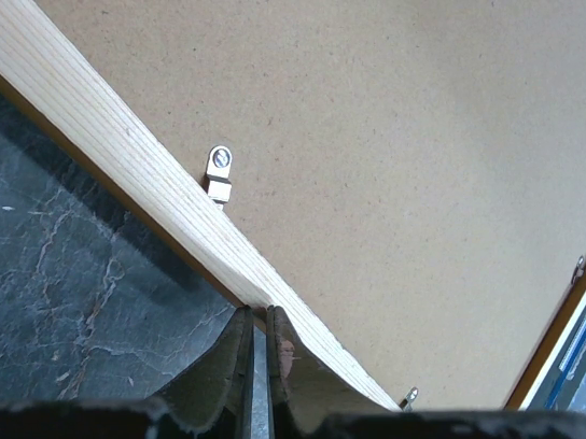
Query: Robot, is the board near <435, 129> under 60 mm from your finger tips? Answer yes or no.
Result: no
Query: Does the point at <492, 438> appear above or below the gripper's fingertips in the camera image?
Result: below
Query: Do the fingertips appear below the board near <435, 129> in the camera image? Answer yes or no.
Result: yes
